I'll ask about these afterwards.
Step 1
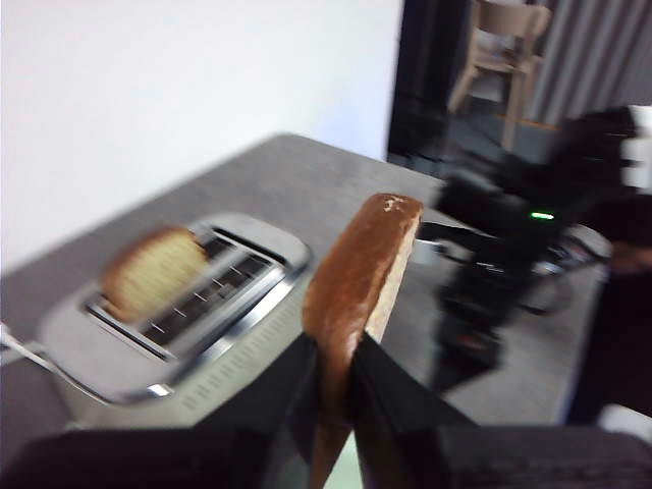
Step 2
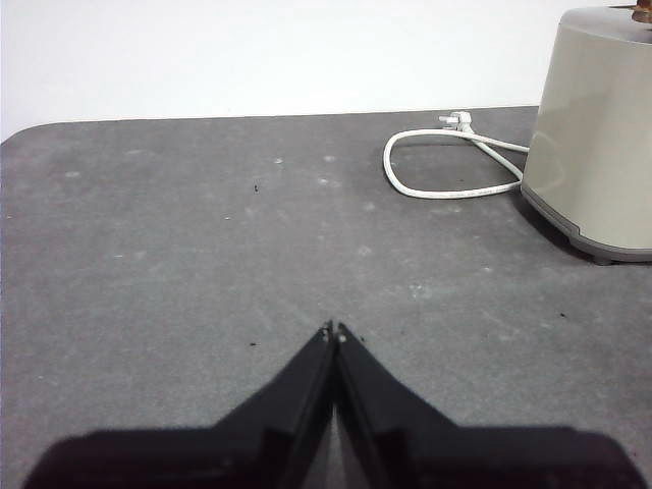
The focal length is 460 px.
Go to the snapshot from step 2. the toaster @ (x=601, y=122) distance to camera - 343 millimetres
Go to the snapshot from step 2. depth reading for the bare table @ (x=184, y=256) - 395 millimetres
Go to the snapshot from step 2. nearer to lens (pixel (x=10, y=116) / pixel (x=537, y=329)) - Pixel (x=537, y=329)
